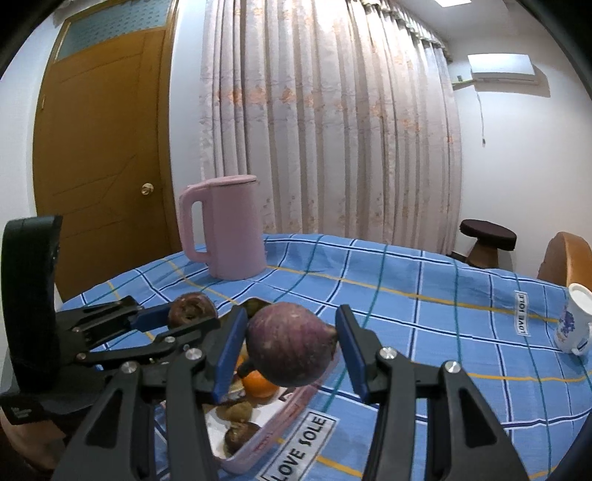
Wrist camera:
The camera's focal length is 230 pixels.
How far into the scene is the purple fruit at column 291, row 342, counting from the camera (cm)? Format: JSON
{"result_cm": 9.9}

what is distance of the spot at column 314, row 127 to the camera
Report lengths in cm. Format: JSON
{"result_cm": 112.2}

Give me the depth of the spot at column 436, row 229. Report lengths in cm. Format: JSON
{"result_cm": 183.3}

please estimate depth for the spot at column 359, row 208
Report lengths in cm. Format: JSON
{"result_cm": 142.8}

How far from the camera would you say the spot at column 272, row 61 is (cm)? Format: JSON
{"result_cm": 89.1}

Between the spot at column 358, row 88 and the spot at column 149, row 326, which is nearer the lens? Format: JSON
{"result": "spot at column 149, row 326"}

